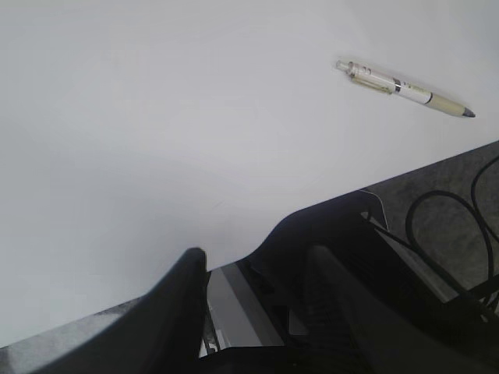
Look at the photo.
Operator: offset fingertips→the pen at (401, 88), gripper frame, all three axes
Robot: 13.4 cm to the right, 2.0 cm up and 25.7 cm forward, gripper frame.
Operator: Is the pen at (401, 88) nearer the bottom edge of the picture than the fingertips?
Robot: No.
